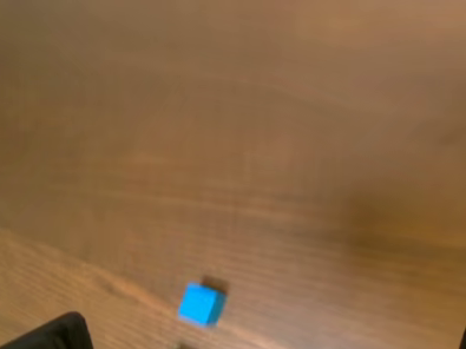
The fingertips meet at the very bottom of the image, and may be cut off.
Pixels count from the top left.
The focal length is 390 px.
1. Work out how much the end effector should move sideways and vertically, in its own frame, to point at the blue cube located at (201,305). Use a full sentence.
To line the gripper up with the blue cube located at (201,305) in its own frame, it should move 62 millimeters to the left and 140 millimeters down.
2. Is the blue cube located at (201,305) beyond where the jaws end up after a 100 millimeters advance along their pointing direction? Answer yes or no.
Yes.
